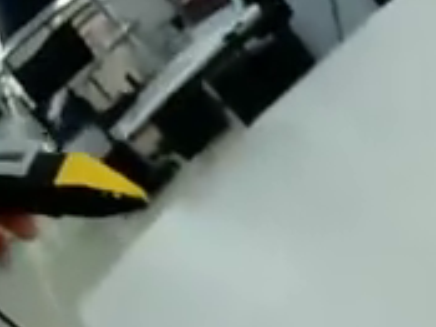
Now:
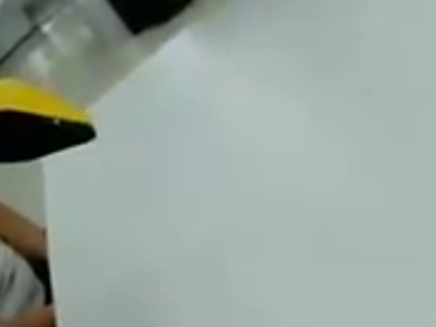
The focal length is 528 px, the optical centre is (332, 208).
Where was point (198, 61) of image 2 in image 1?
[187, 224]
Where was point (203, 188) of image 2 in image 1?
[203, 302]
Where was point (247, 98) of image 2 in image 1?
[225, 243]
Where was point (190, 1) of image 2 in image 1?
[171, 176]
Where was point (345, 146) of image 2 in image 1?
[284, 257]
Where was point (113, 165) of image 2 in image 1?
[138, 303]
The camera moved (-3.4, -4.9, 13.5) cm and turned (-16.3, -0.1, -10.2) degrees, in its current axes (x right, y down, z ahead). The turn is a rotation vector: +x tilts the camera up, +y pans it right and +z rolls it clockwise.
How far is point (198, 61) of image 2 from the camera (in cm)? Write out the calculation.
Same point in image 1: (187, 224)
Lens distortion: too large to triangulate
Depth by eye ≈ 38.7 cm
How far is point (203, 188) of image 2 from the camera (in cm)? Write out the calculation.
Same point in image 1: (203, 302)
Lens distortion: too large to triangulate
Depth by eye ≈ 25.9 cm
